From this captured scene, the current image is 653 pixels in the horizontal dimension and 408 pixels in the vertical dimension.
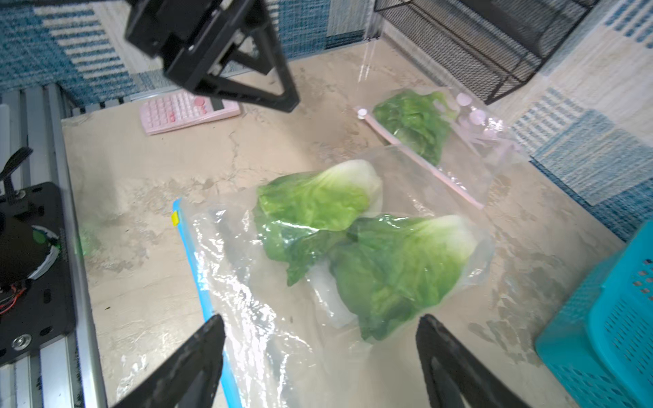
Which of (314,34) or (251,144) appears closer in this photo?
(251,144)

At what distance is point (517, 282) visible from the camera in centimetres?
33.2

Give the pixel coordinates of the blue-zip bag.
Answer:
(269, 336)

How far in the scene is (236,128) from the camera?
409 millimetres

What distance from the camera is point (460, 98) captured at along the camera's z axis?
409mm

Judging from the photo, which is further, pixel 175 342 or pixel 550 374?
pixel 550 374

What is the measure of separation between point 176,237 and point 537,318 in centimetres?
49.6

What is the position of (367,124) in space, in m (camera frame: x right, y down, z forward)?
(0.088, -0.143, 0.455)

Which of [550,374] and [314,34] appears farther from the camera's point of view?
[314,34]

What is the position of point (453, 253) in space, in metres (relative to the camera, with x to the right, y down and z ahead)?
(0.135, 0.049, 0.237)

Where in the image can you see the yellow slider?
[175,219]

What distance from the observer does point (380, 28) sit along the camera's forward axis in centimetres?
65.0

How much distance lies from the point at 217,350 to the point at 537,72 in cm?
59.8

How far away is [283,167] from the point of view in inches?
14.93

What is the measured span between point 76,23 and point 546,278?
0.822m

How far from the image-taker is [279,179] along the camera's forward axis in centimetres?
26.8

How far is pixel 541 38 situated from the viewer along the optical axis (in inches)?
15.72

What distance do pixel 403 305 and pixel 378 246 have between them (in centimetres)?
5.4

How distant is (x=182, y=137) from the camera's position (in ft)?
1.258
